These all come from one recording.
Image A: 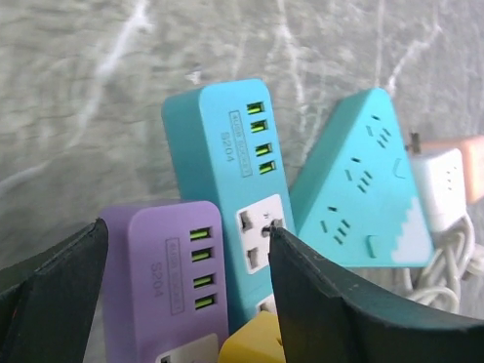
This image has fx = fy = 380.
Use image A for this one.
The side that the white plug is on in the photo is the right.
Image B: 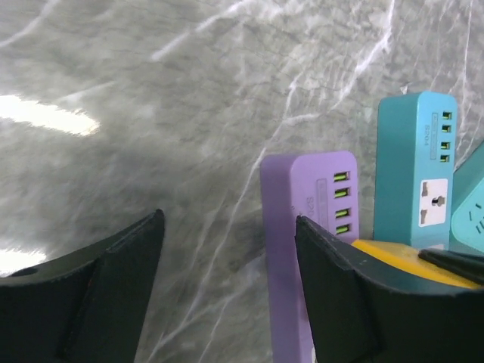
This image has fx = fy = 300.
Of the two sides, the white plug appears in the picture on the right.
